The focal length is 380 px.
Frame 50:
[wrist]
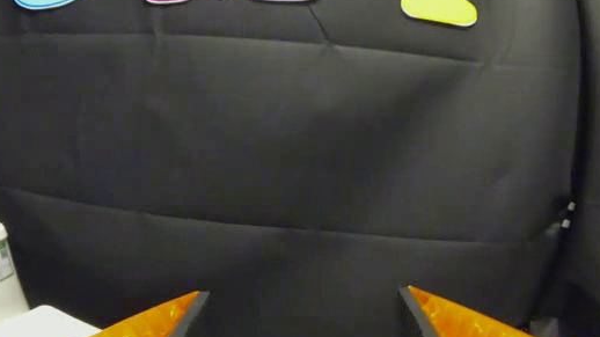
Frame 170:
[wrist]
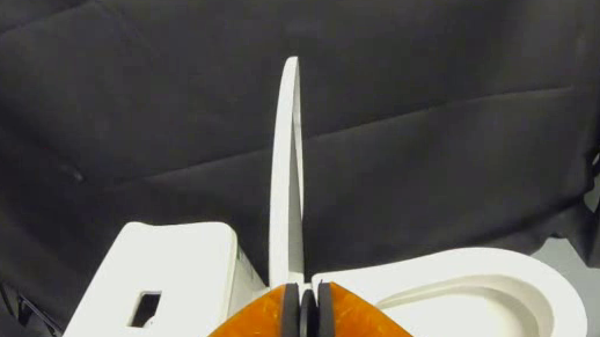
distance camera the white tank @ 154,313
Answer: around 40.8 centimeters
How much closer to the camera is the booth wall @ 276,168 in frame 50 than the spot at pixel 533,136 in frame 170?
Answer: 16.0 centimeters
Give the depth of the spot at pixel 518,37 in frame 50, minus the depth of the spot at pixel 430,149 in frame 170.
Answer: -16.3 centimeters
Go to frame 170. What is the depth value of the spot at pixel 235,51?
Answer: around 65.0 centimeters
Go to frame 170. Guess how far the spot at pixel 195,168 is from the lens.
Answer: around 74.7 centimeters
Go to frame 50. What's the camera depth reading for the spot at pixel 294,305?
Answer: around 70.2 centimeters
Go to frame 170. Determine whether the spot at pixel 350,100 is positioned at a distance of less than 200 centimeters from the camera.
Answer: yes
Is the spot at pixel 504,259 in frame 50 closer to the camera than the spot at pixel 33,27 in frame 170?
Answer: no
